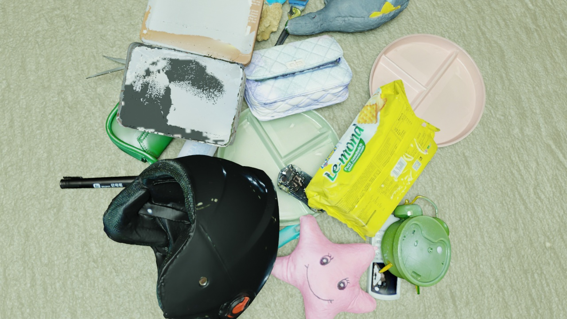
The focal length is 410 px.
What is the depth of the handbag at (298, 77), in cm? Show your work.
Opposite edges: (244, 94), (351, 69)
True size ≈ 19.6 cm
Size in pixels = √((351 − 244)² + (94 − 69)²) = 110 px
Distance from the camera = focal length × true size / size in pixels = 410 × 19.6 / 110 = 73.1 cm
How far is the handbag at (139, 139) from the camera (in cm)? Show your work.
Opposite edges: (106, 119), (162, 153)
True size ≈ 11.3 cm
Size in pixels = √((162 − 106)² + (153 − 119)²) = 66 px
Distance from the camera = focal length × true size / size in pixels = 410 × 11.3 / 66 = 70.2 cm
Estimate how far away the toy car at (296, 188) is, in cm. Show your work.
Opposite edges: (277, 180), (323, 211)
True size ≈ 9.5 cm
Size in pixels = √((323 − 277)² + (211 − 180)²) = 55 px
Distance from the camera = focal length × true size / size in pixels = 410 × 9.5 / 55 = 70.8 cm
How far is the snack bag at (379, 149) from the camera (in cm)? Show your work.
Opposite edges: (401, 80), (309, 206)
True size ≈ 25.9 cm
Size in pixels = √((401 − 309)² + (206 − 80)²) = 156 px
Distance from the camera = focal length × true size / size in pixels = 410 × 25.9 / 156 = 68.1 cm
